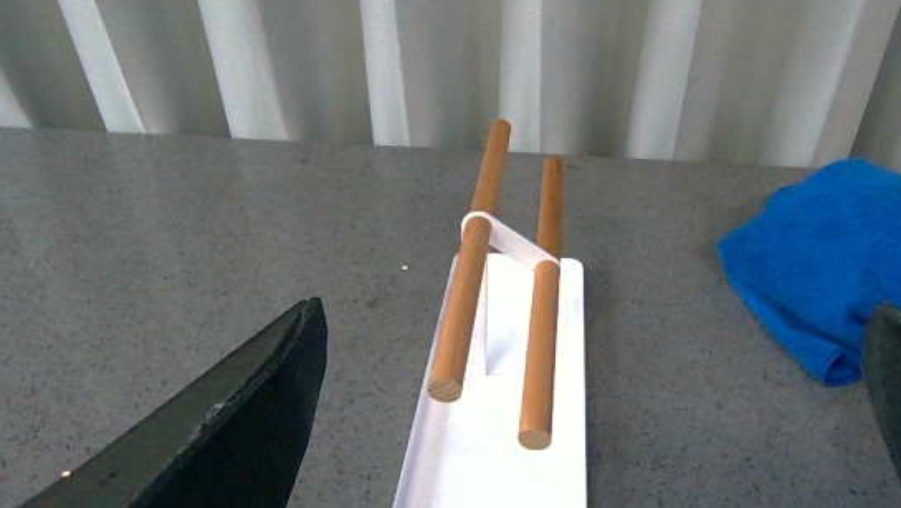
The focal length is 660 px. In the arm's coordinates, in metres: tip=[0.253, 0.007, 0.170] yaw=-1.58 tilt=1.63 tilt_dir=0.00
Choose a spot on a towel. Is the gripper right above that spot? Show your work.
Towel: pixel (825, 255)
Spot straight below the gripper: below the picture
Offset right in the picture ~ 0.220 m
Offset up in the picture ~ 0.337 m
Picture right, in the arm's axes = (cos(yaw), sin(yaw)) = (cos(-1.58), sin(-1.58)) = (-0.009, -1.000)
Picture up, in the arm's axes = (-sin(yaw), cos(yaw)) = (1.000, -0.009)
Move = offset right * picture right + offset up * picture up = 0.220 * (-0.009, -1.000) + 0.337 * (1.000, -0.009) = (0.335, -0.223) m
Target = tip + move = (0.253, 0.007) + (0.335, -0.223) = (0.588, -0.216) m
Distance to move = sqrt(0.335**2 + (-0.223)**2) = 0.402 m
Lined up (within 0.02 m)? 0.402 >= 0.02, so no
